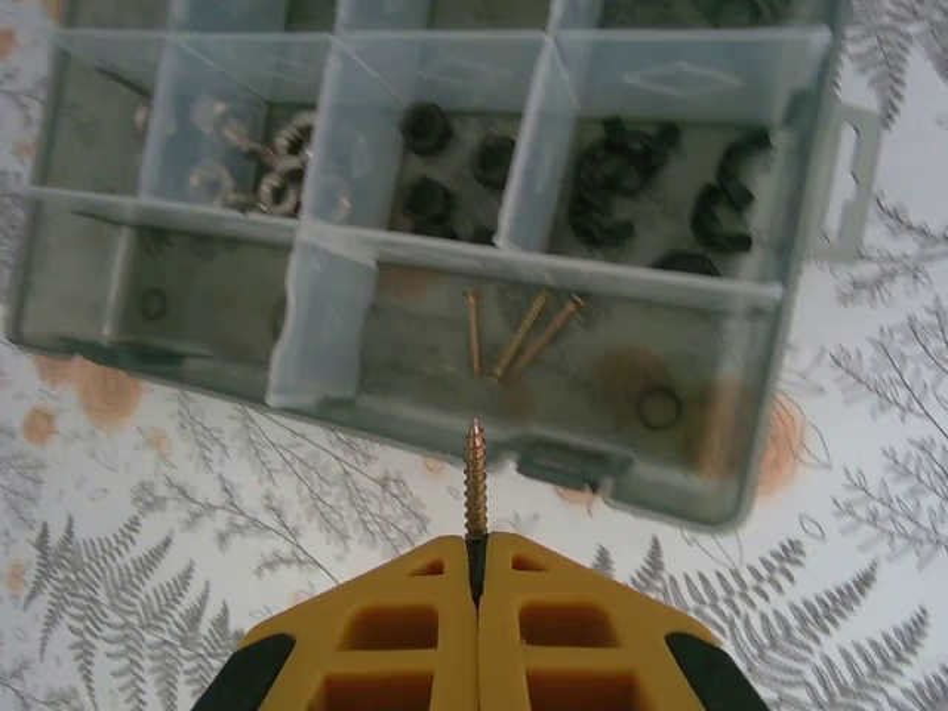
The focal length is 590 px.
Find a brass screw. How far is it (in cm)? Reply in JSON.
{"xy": [565, 317], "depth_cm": 21.9}
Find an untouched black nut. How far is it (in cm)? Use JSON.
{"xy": [425, 132], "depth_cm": 23.3}
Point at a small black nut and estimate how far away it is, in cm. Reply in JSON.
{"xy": [430, 200], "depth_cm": 23.0}
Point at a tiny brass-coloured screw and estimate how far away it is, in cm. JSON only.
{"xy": [476, 462], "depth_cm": 8.8}
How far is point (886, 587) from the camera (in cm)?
18.3
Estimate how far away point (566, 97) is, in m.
0.195
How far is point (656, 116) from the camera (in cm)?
20.8
